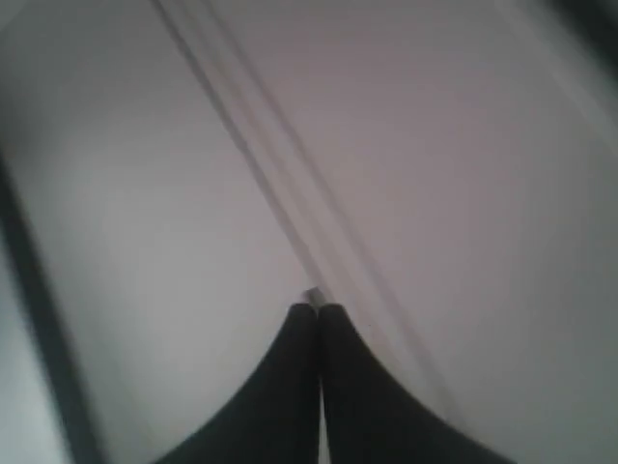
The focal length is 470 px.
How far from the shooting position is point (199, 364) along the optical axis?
839 millimetres

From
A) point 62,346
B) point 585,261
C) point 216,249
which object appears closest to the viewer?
point 585,261

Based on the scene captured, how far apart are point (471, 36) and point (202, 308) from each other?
0.62 m

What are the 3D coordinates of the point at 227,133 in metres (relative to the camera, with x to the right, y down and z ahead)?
(-0.146, -0.138, 0.861)

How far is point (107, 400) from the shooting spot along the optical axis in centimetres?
93.5

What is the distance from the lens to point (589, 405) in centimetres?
55.8

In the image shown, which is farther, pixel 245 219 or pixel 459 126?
pixel 245 219

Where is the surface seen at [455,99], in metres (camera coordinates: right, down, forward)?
(0.206, -0.156, 0.671)

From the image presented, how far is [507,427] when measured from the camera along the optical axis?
0.60 m

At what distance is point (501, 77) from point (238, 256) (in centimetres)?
49.2

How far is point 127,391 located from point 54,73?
73.5 cm

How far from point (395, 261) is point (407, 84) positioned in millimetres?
261

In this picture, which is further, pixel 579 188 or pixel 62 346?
pixel 62 346

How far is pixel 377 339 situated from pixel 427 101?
0.35 m

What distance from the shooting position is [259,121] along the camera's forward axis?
830 millimetres

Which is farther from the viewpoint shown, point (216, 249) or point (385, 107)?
point (216, 249)

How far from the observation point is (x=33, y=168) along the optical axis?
3.695 ft

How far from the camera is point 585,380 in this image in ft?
1.85

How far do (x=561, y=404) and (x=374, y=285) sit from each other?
269 millimetres

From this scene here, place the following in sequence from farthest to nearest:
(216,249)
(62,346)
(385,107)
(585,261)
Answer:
(62,346), (216,249), (385,107), (585,261)

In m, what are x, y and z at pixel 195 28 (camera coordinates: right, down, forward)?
(-0.216, -0.348, 0.919)

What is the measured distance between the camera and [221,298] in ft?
2.73

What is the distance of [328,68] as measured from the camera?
2.535 feet
